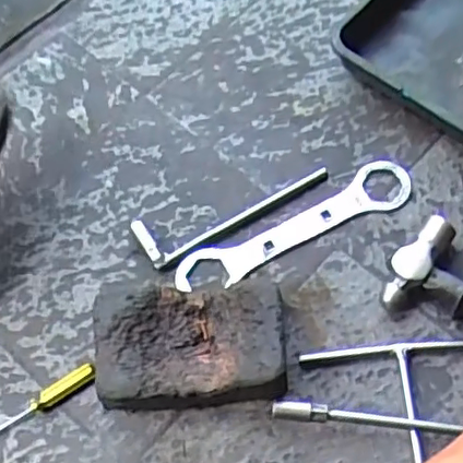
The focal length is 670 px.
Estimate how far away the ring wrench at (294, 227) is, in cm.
71.3
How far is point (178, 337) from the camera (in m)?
0.605
